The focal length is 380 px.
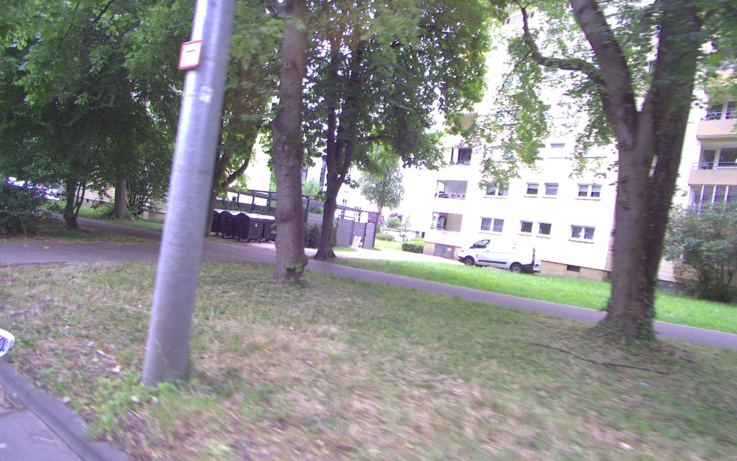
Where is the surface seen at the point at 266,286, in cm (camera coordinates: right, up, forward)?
(-212, -90, 771)

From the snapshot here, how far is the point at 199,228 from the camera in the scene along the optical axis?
2969mm

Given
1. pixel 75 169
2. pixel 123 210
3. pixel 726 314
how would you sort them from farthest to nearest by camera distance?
pixel 123 210 → pixel 726 314 → pixel 75 169

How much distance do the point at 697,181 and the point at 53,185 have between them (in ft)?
97.3

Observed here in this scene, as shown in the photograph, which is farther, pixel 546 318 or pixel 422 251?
pixel 422 251

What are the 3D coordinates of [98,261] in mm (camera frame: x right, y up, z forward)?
(-6461, -472, 9011)

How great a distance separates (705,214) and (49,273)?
24505mm

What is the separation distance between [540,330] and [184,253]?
6536 millimetres

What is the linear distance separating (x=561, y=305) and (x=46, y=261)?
42.4ft

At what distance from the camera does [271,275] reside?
9.20 metres

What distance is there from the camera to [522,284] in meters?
15.8

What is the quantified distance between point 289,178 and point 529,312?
6.34 metres

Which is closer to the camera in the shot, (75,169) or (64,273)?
(64,273)

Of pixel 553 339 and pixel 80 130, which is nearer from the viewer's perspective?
pixel 553 339

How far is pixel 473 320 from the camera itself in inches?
291

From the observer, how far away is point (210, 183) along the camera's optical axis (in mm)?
3081

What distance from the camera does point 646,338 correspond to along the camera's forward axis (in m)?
6.38

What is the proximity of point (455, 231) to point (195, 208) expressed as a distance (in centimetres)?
3042

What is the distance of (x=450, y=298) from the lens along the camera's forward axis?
31.3 feet

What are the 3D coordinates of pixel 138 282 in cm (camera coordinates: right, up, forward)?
(-390, -68, 638)

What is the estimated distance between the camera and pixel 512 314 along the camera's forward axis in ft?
27.0

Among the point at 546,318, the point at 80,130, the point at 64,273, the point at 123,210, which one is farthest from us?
the point at 123,210

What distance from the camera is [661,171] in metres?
7.06
